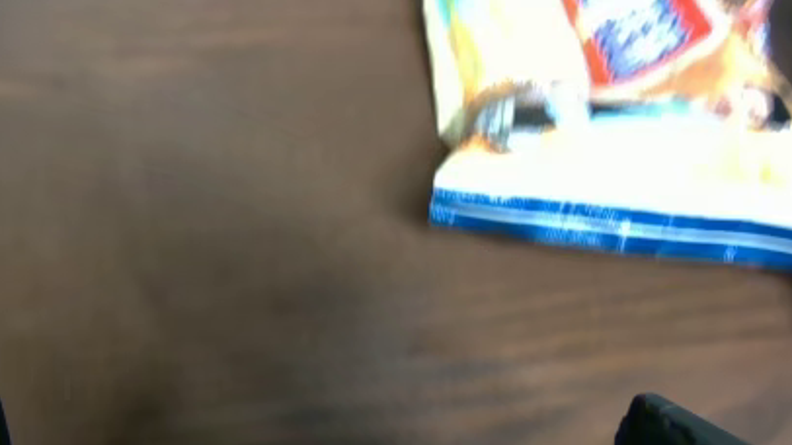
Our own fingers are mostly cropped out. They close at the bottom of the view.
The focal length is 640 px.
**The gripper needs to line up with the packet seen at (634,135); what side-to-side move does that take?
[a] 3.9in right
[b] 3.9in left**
a

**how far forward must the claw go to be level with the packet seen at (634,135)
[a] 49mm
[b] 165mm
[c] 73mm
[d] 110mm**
d

